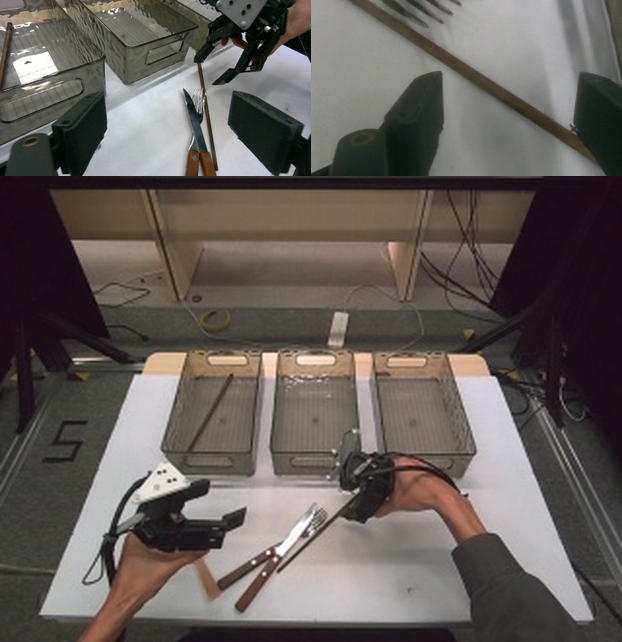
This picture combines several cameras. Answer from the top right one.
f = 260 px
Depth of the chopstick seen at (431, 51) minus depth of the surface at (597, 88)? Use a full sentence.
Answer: Measured from the camera, the chopstick seen at (431, 51) sits behind the surface at (597, 88) by 4.4 centimetres.
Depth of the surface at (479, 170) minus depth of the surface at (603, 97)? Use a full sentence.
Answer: Measured from the camera, the surface at (479, 170) sits behind the surface at (603, 97) by 5.0 centimetres.
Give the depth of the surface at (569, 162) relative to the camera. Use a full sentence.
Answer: The distance between the lens and the surface at (569, 162) is 12.6 centimetres.
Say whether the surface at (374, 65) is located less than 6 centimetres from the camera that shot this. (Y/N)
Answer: N
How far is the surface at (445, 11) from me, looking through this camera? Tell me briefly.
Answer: The surface at (445, 11) sits 12.3 centimetres from the camera.
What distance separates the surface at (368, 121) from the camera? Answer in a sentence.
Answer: The distance from the camera to the surface at (368, 121) comes out to 12.5 centimetres.
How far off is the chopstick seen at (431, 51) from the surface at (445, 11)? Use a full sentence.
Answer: The estimated distance from the chopstick seen at (431, 51) to the surface at (445, 11) is 2.1 centimetres.
